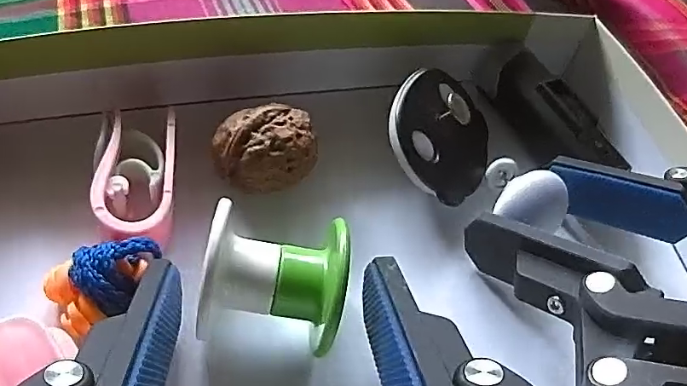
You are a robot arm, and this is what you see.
In a horizontally flipped copy of this photo, which side would the walnut at (265, 148) be on compared with the pink clip at (135, 174), left or right? Left.
Is the pink clip at (135, 174)'s center x pixel coordinate greater than the walnut at (265, 148)'s? No.
